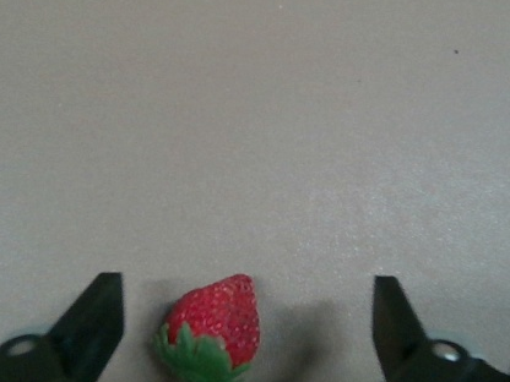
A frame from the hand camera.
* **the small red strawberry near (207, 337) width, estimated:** 0.027 meters.
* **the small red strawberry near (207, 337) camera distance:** 0.133 meters.
